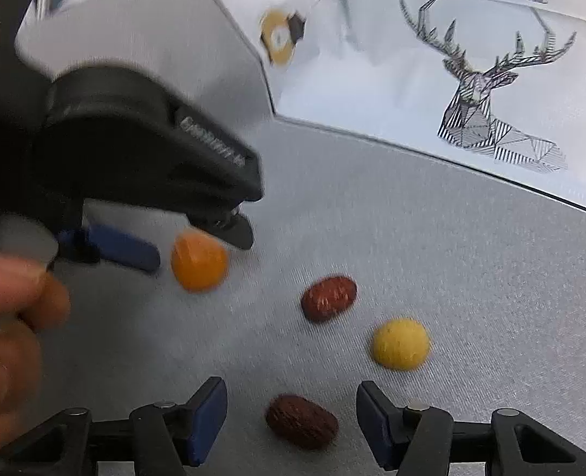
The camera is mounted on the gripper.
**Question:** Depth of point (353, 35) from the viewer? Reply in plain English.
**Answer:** Looking through the camera, point (353, 35) is about 43.4 centimetres away.

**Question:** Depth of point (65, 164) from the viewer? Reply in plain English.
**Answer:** Looking through the camera, point (65, 164) is about 10.8 centimetres away.

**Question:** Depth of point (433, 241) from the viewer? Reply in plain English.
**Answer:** Looking through the camera, point (433, 241) is about 25.7 centimetres away.

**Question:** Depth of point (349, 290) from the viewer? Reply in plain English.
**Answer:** Looking through the camera, point (349, 290) is about 22.0 centimetres away.

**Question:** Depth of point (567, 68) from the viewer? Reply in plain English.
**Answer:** Looking through the camera, point (567, 68) is about 31.4 centimetres away.

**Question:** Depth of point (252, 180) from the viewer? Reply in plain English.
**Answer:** Looking through the camera, point (252, 180) is about 14.3 centimetres away.

